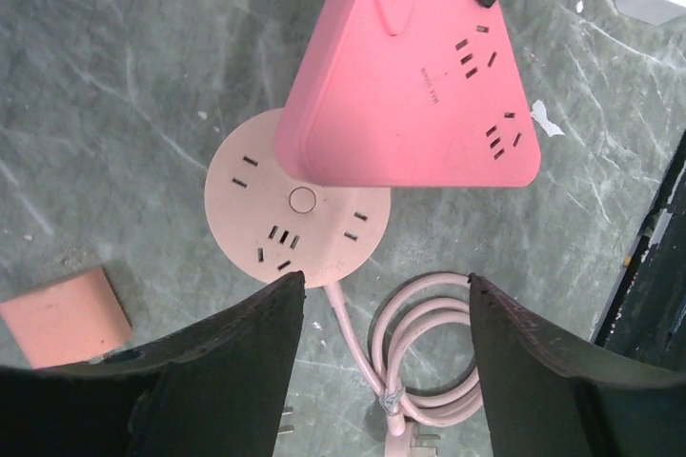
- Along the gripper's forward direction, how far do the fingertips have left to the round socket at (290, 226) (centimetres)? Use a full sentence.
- The forward distance from the fingertips along the tool axis to the round socket at (290, 226) is 6cm.
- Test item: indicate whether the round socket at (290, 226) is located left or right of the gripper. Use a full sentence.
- Aligning the TCP with the round socket at (290, 226) requires a shift to the left.
